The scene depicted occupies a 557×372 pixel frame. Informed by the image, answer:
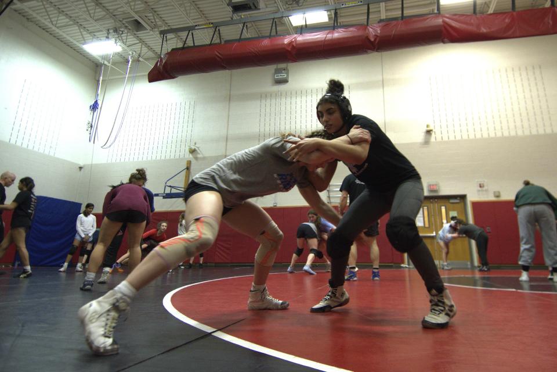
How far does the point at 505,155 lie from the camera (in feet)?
31.6

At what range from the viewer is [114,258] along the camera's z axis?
14.2ft

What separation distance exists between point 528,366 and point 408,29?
8.00m

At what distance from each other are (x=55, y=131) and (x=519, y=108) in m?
15.6

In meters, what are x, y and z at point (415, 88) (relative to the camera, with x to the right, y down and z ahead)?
(4.55, -3.25, 10.80)

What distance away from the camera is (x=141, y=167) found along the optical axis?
40.7 feet

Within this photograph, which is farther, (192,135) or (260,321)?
(192,135)

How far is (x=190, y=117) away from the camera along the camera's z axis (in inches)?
497

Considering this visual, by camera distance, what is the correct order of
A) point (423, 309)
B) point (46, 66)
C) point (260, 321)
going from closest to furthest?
point (260, 321)
point (423, 309)
point (46, 66)

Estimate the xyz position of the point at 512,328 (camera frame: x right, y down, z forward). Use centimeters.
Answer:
(127, 77, 176)

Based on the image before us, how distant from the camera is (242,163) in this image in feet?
6.63

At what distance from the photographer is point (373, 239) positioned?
519cm

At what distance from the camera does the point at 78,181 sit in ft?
42.1

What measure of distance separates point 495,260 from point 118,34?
46.7 feet

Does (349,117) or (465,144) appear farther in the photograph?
(465,144)

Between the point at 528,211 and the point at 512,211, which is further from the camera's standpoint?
the point at 512,211

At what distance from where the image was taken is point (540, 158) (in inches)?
371

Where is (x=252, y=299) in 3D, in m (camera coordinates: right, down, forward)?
(-0.19, 0.83, 2.39)

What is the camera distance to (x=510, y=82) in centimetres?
1012

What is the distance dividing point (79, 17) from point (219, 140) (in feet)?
21.1

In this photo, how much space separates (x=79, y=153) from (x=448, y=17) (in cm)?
1329

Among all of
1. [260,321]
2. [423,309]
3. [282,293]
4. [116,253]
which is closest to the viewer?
[260,321]

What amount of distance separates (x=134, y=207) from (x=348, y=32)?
6815mm
